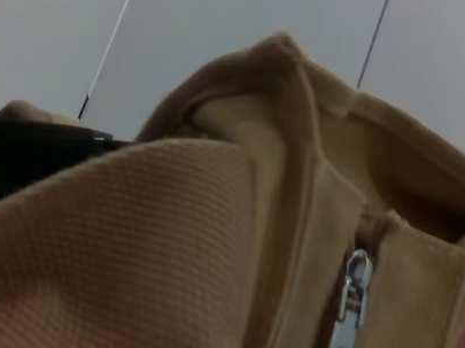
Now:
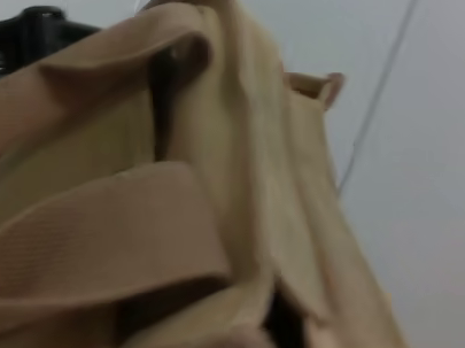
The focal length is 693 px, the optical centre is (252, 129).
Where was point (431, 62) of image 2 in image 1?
[403, 81]
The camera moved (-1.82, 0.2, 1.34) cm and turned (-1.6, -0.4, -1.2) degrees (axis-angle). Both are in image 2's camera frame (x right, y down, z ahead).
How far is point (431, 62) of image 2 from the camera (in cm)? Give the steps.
In image 1: (403, 81)
Lens distortion: small
With the camera's turn undone = (403, 81) rotated by (1.6, 0.4, 1.2) degrees = (410, 65)
Parallax in x = 410 - 431 = -21 px
Pixels from centre = 410 - 252 = 158 px
Depth = (focal length * move right - pixels from centre * move ahead) / parallax = (693 * (-1.82) - 158 * 1.34) / (-21) = (-1261.26 - 211.72) / (-21) = -1472.98 / (-21) = 70.1 cm
